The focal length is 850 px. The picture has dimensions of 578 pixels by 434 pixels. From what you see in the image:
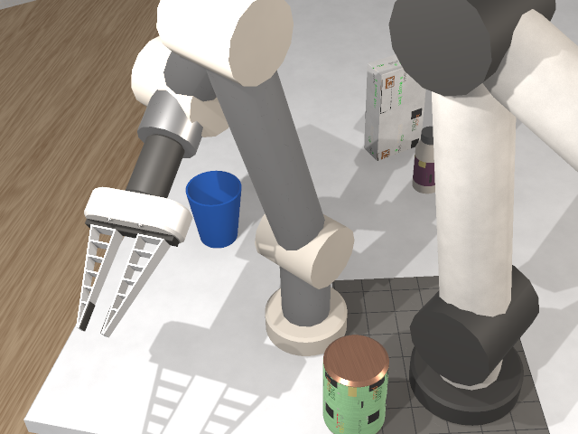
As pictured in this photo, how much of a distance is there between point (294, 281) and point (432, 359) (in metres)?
0.187

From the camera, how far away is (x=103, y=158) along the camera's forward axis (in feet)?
9.204

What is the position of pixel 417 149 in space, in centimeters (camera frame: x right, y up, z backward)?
(19.6, 10.2, -128.5)

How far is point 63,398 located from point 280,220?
0.367 m

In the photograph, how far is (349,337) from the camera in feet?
3.169

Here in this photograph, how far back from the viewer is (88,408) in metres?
1.036

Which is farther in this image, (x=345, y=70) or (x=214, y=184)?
(x=345, y=70)

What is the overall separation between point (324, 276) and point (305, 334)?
10.4 cm

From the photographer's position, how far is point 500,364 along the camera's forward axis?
1005 mm

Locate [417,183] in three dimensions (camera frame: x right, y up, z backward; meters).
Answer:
(0.200, 0.053, -1.317)

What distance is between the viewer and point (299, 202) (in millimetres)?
916

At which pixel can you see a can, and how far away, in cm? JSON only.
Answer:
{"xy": [355, 385], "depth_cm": 91.9}

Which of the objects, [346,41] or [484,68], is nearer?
[484,68]

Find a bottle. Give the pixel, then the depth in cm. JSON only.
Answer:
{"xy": [424, 163], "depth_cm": 128.5}

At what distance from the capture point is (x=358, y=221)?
4.198ft

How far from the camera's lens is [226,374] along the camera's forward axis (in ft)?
3.507

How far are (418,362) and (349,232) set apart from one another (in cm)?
18.2

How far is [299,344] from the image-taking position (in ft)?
3.506

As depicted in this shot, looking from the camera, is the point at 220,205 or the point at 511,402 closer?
the point at 511,402
